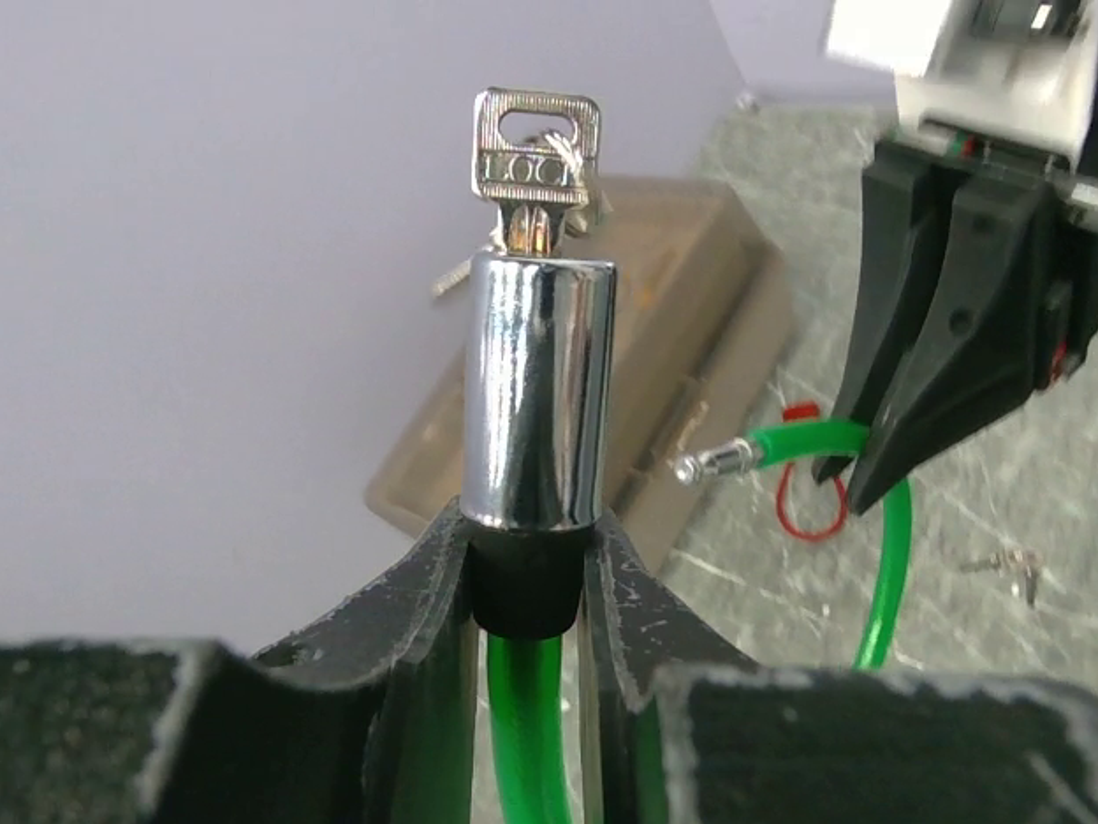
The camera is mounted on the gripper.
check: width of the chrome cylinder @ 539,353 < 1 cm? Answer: No
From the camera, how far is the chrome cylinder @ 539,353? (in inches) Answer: 4 in
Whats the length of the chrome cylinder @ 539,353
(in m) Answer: 0.04 m
